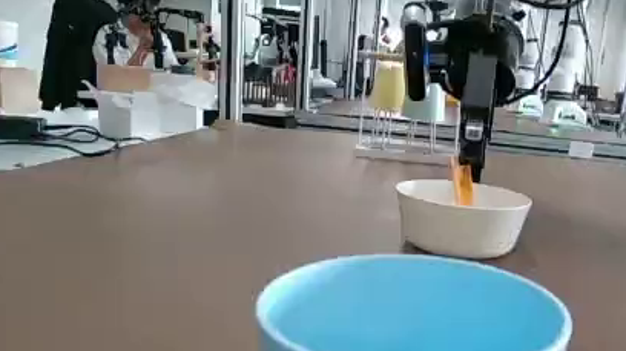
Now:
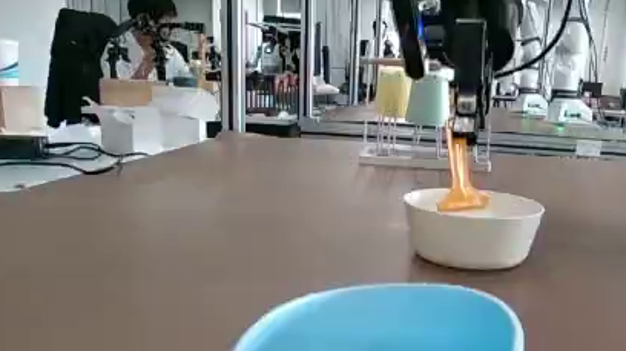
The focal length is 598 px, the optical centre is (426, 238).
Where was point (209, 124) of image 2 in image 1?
[206, 113]
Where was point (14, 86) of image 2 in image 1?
[12, 67]
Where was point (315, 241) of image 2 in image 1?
[309, 227]
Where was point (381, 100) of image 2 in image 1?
[377, 95]
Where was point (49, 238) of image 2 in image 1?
[50, 215]
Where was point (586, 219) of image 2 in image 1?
[574, 216]
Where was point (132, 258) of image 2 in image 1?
[132, 236]
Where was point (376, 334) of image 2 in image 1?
[368, 295]
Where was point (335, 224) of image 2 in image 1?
[329, 212]
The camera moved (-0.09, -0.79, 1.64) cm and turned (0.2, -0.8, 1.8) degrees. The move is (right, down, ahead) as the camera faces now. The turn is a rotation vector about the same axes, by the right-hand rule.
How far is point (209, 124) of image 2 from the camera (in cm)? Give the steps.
In image 1: (206, 113)
Lens distortion: small
Without the rotation = (206, 113) rotated by (-0.2, 0.8, -1.8) degrees = (212, 123)
Disparity in x = 212 - 209 = 3 px, too small to triangulate
Depth ~ 127.7 cm
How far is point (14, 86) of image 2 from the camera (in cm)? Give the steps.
In image 1: (12, 67)
Lens distortion: small
Without the rotation = (12, 67) rotated by (-0.2, 0.8, -1.8) degrees = (20, 84)
Disparity in x = 20 - 14 = 6 px, too small to triangulate
Depth ~ 120.9 cm
